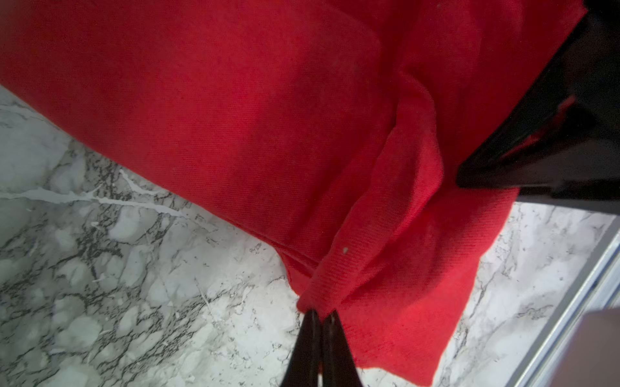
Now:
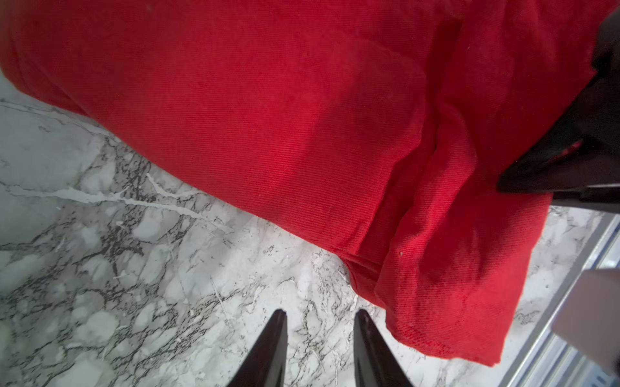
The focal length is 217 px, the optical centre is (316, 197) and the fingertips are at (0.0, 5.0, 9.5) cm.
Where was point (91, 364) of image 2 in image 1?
[76, 370]
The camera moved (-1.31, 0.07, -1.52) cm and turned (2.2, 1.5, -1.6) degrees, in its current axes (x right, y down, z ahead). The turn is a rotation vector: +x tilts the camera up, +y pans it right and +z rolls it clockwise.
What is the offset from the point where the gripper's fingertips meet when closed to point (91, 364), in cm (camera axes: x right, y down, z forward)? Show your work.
Same point in image 1: (76, 370)
Lens distortion: small
Corrected for the turn = (76, 370) rotated by (-2.2, -1.5, 1.6) degrees = (50, 382)
Shift in x = 50 − 91 = -41 px
Pixels from centre = 50 − 316 = -266 px
Depth = (focal length × move right − pixels from centre × move ahead) / shift = (217 × (-1.31) − (-266) × (-1.52)) / (-41) = (-284.27 − 404.32) / (-41) = -688.59 / (-41) = 16.8 cm
Right of the camera ≈ -17.6 cm
Down from the camera ≈ 12.2 cm
Offset = (right, down, depth) − fingertips = (-17.6, 12.2, 16.8) − (0.0, 5.0, 9.5) = (-17.6, 7.2, 7.3) cm
Is that point where the fingertips would close? no
